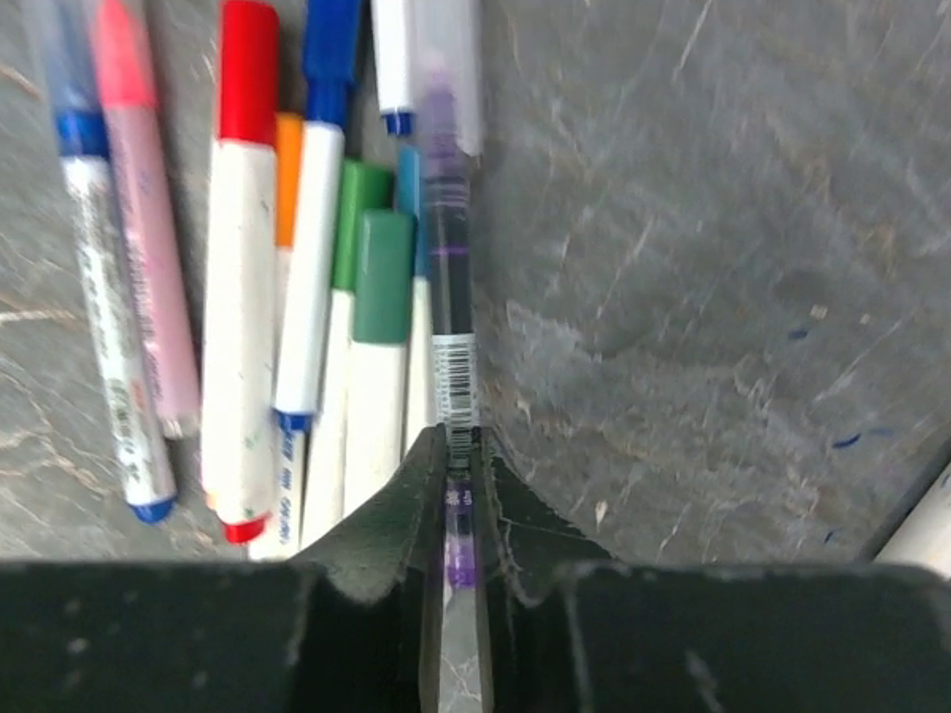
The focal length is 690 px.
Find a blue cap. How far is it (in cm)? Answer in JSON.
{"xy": [323, 81], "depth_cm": 15.3}
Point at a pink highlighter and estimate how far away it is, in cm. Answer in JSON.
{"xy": [121, 46], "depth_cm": 15.7}
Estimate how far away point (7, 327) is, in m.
0.18
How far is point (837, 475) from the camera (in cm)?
17.8
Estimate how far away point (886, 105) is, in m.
0.16
